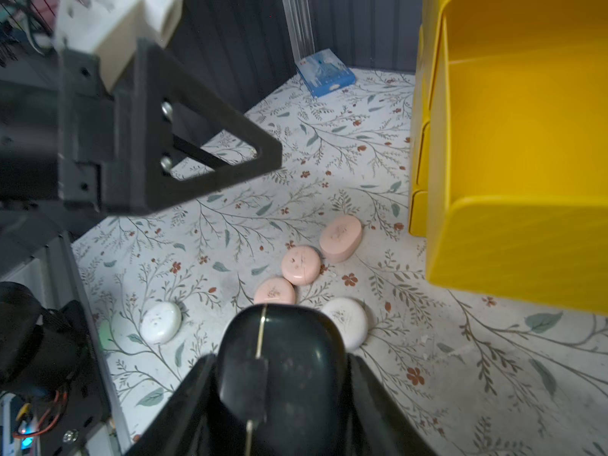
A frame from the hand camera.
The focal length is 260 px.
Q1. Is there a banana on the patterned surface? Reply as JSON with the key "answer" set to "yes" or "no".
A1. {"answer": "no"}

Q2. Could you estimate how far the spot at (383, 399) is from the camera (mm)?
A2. 65 mm

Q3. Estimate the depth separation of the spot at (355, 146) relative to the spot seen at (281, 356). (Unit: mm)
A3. 385 mm

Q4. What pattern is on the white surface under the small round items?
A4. leafy vines with small flowers

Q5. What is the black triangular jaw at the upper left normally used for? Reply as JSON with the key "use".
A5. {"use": "gripping and holding objects"}

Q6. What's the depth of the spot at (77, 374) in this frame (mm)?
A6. 290 mm

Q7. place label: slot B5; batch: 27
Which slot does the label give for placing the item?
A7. B5

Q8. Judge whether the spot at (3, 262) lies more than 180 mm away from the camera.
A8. Yes

